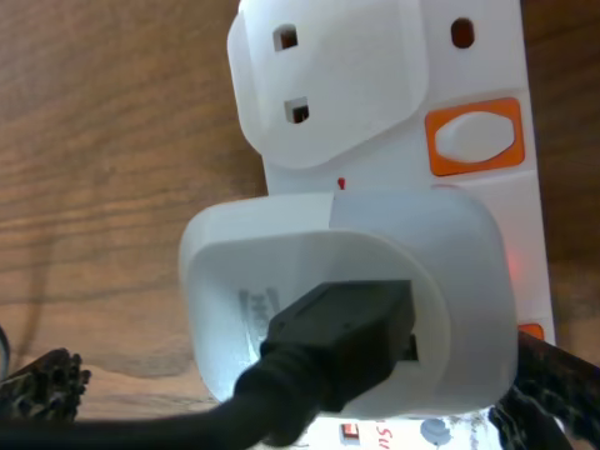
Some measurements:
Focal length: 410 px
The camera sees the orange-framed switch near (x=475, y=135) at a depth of 9.8 centimeters.
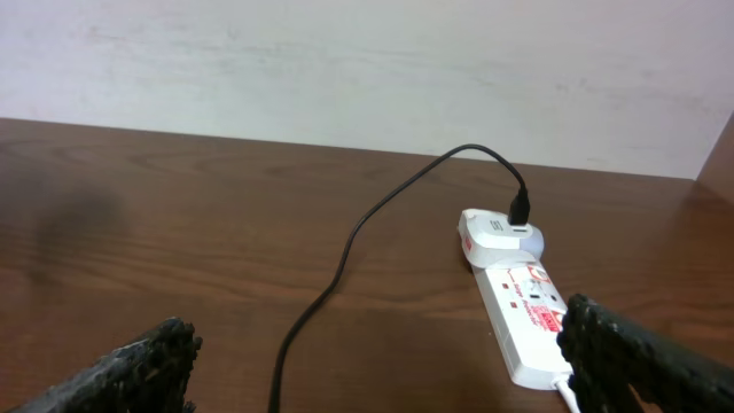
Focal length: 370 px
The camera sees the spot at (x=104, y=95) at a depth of 59.3 centimeters.
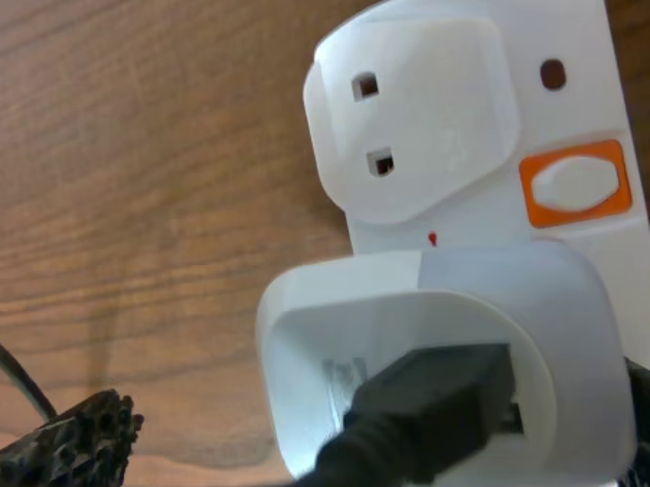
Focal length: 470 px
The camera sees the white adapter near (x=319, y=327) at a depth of 8.7 centimeters.
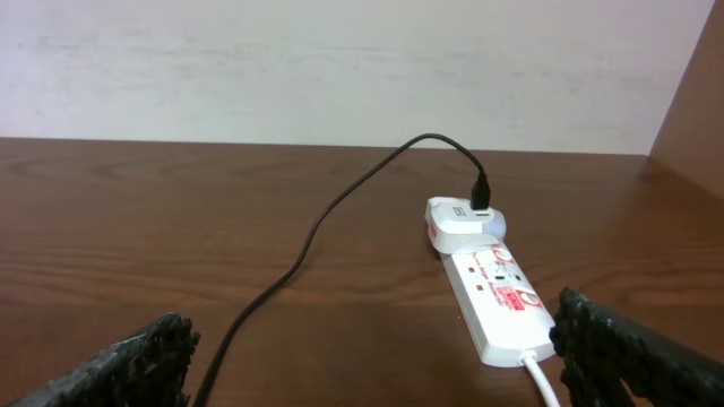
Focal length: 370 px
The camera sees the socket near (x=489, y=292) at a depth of 30.8 centimeters.
